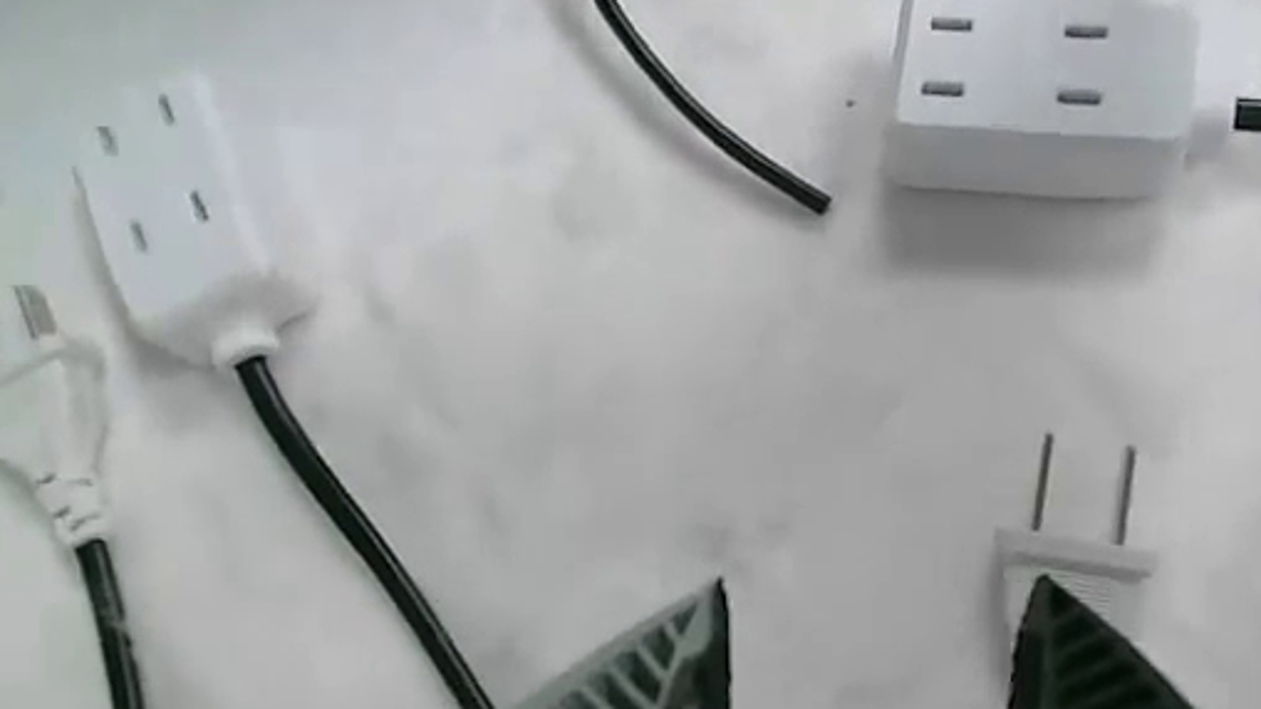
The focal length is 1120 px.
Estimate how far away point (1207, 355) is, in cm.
17.8
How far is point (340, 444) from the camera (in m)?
0.192
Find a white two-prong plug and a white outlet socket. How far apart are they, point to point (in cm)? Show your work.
White two-prong plug: at (1076, 551), depth ≈ 17.4 cm
White outlet socket: at (1041, 92), depth ≈ 17.9 cm
Difference across the image ≈ 7.2 cm
Depth difference = 17.9 − 17.4 = 0.5 cm
Total distance = √(difference across the image² + depth difference²) = √(7.2² + 0.5²) = 7.2 cm
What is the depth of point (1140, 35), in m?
0.179
